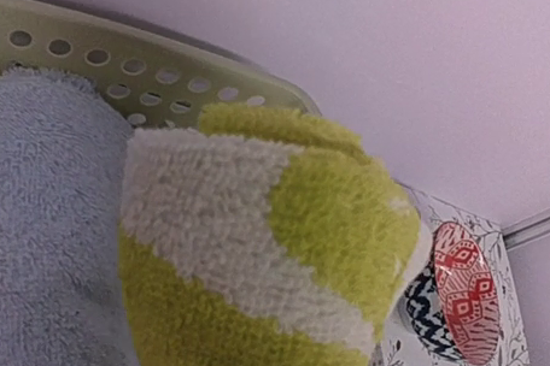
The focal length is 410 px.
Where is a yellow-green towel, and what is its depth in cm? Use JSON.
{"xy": [274, 245], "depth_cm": 5.9}
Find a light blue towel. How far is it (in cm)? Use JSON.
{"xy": [30, 154], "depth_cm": 11.7}
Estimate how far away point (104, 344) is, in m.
0.12
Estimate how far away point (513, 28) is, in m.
0.20
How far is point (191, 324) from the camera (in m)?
0.06
